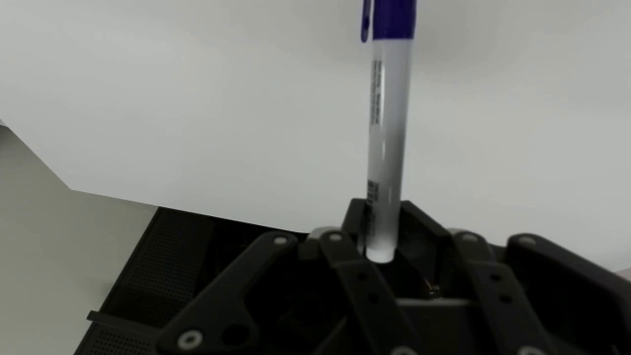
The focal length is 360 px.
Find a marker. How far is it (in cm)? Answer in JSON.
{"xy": [384, 164], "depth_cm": 14.9}
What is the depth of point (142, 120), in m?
0.480
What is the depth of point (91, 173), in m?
0.632
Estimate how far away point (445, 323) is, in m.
0.089
